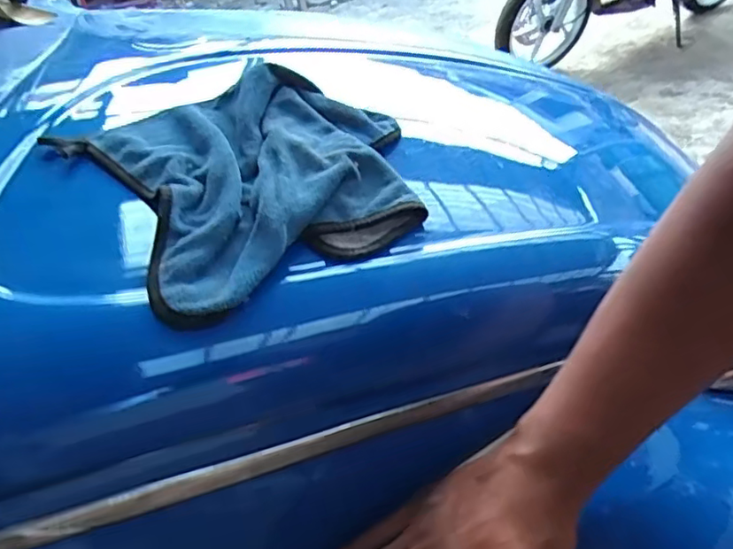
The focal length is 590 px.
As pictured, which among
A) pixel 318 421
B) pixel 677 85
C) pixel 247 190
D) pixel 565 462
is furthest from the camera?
pixel 677 85

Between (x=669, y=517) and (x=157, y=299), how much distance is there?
390 millimetres

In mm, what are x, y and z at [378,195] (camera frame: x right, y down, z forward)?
(10, -66, 494)

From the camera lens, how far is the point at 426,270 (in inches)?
19.30

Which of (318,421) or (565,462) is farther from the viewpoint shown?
(318,421)

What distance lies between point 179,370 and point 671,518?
0.366 meters

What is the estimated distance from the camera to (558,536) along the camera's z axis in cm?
37.1

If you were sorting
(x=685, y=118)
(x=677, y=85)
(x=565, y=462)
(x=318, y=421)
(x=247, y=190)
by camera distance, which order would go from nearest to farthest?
(x=565, y=462), (x=318, y=421), (x=247, y=190), (x=685, y=118), (x=677, y=85)

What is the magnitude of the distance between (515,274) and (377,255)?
0.447 feet

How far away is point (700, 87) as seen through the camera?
250.2cm

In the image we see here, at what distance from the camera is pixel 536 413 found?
15.97 inches

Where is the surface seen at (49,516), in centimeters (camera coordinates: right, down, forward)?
(-19.7, 15.0, 36.8)

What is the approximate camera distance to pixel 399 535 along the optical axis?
0.418 meters

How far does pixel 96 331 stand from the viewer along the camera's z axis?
0.466m

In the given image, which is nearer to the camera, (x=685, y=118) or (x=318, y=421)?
(x=318, y=421)

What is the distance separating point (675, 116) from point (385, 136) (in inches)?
86.88

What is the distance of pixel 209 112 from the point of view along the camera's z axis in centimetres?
57.7

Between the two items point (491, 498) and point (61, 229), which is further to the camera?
point (61, 229)

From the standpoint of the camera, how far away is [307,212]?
0.454m

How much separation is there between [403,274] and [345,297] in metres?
0.053

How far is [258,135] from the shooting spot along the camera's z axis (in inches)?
20.56

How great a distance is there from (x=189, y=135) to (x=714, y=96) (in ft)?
8.391

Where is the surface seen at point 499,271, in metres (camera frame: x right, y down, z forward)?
(0.116, -0.003, 0.515)
